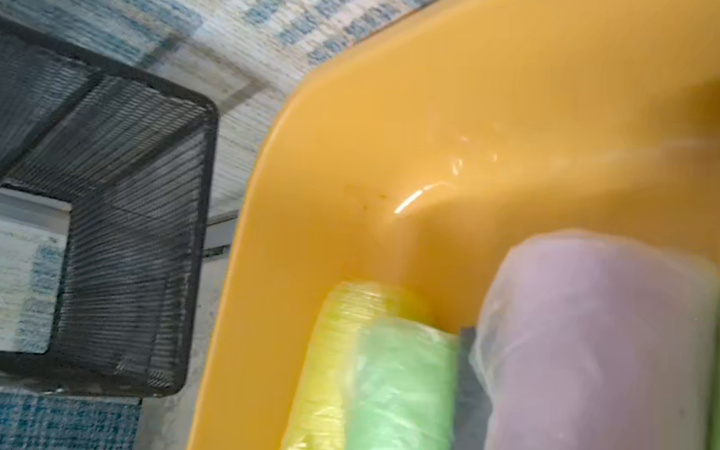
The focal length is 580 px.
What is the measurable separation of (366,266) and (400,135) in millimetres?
63

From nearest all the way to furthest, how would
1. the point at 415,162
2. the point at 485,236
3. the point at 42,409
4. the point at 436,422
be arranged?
1. the point at 436,422
2. the point at 485,236
3. the point at 415,162
4. the point at 42,409

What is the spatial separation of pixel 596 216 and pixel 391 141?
9.3 cm

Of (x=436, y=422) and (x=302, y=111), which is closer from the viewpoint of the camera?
(x=436, y=422)

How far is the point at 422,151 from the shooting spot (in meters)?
0.246

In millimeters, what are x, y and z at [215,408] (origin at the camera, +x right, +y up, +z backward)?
(-56, -71, -252)

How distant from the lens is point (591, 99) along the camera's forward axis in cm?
17.1

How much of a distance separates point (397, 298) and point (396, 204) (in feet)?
0.188

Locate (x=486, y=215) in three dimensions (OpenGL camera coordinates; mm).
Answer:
(52, 4, -237)

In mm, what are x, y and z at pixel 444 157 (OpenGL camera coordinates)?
(36, 25, -245)

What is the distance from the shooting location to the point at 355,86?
22.7 centimetres

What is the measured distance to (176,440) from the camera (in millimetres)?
502

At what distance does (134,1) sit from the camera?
285mm

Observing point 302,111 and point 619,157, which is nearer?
point 619,157

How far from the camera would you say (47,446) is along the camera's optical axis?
2.052 ft

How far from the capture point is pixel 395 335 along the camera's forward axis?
186 mm

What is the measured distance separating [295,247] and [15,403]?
0.472 meters

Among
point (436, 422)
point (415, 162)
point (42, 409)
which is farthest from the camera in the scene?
point (42, 409)

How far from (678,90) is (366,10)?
0.126 metres

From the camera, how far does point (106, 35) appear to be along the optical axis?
0.318m

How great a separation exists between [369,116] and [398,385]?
10.3 centimetres

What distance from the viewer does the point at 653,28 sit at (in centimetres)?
13.6

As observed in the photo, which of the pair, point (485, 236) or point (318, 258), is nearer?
point (485, 236)
